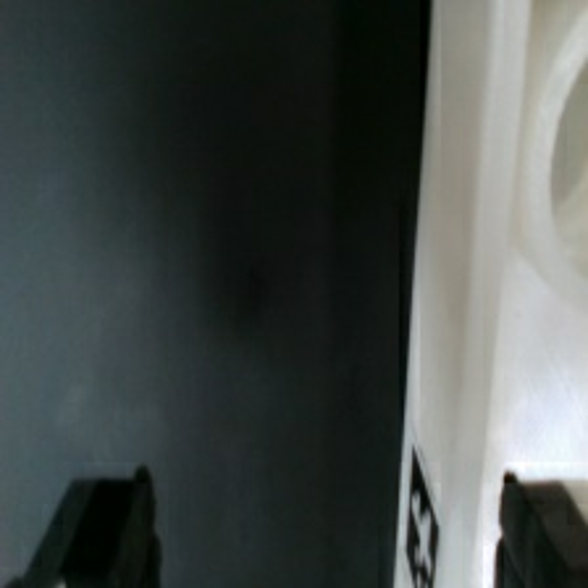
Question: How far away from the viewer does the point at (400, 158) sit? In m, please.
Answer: Depth: 0.102 metres.

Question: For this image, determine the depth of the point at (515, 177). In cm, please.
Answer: Roughly 10.0 centimetres from the viewpoint.

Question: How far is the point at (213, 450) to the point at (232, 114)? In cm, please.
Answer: They're about 5.2 centimetres apart.

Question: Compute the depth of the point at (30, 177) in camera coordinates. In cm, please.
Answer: Around 10.1 centimetres.

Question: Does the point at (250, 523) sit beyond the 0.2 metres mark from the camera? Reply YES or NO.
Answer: NO

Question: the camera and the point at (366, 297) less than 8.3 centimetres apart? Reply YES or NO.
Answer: NO

